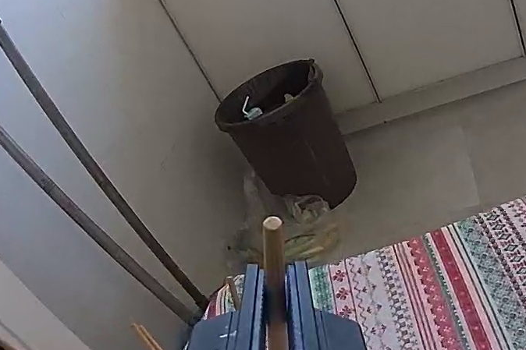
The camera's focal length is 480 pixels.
Compared to the dark bin at (295, 145), does the woven patterned cloth at (499, 303) lie to the left or the right in this wrist-camera image?
Answer: right
Is the 4 inches finger gap wide enough to fit the dark bin at (295, 145)?
Answer: nope
hey, quick one: if someone slid the woven patterned cloth at (499, 303) over to the dark bin at (295, 145), would it be getting closer to the camera or farther from it?
Answer: farther
Tell me whether the woven patterned cloth at (499, 303) needs to go down or up in the image to reach the dark bin at (295, 145).
Answer: up
